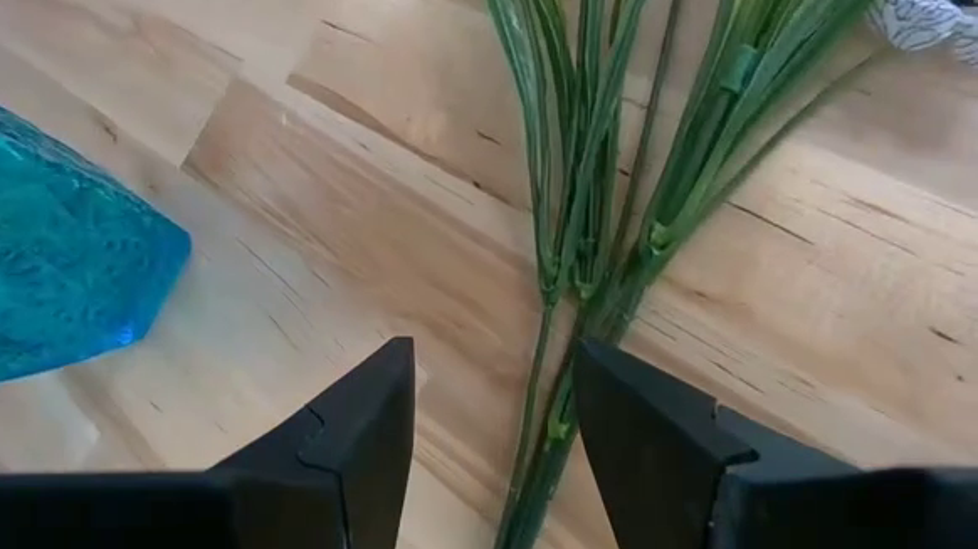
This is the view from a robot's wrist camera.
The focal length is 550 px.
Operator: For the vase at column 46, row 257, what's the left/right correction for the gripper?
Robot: 11.2 cm left
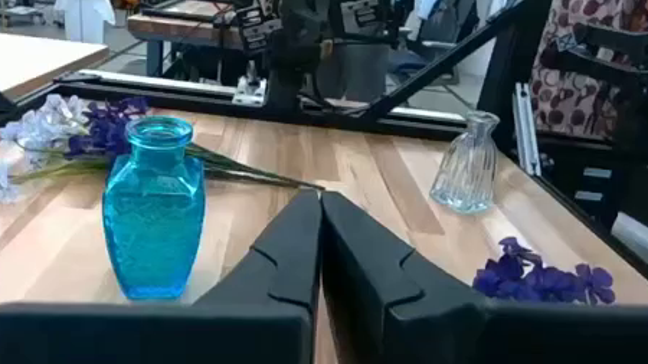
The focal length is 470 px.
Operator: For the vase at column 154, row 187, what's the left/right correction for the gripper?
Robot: 9.3 cm left
